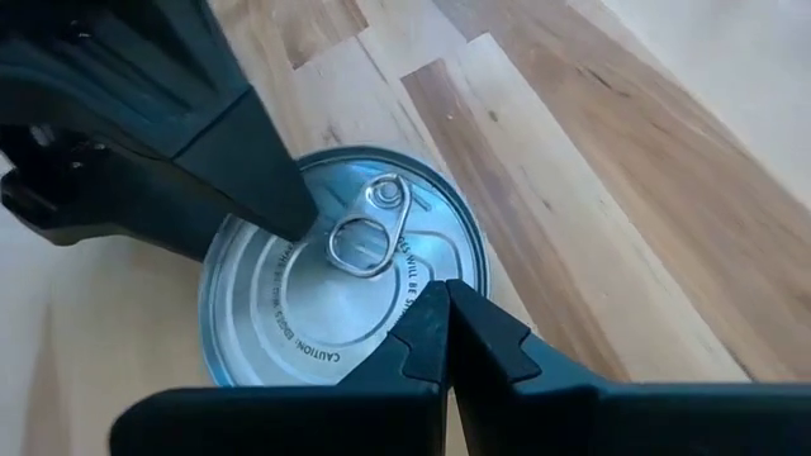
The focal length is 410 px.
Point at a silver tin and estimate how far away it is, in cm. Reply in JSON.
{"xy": [297, 318], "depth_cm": 11.5}
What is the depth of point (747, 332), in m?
0.094
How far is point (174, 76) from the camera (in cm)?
8.4
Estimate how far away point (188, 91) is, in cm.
8.5
